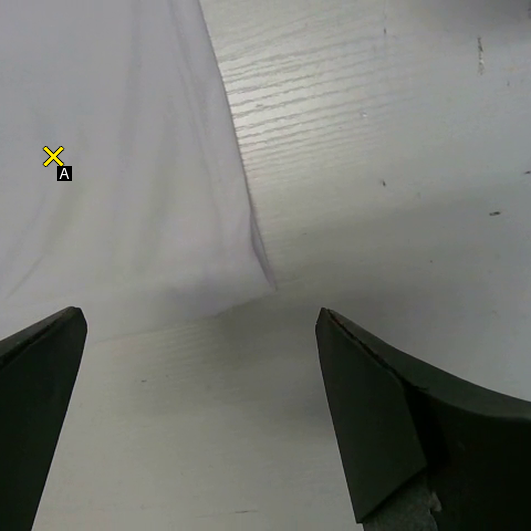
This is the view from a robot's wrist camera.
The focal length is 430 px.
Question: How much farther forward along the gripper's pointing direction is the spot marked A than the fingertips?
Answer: about 10.6 cm

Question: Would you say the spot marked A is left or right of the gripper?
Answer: left

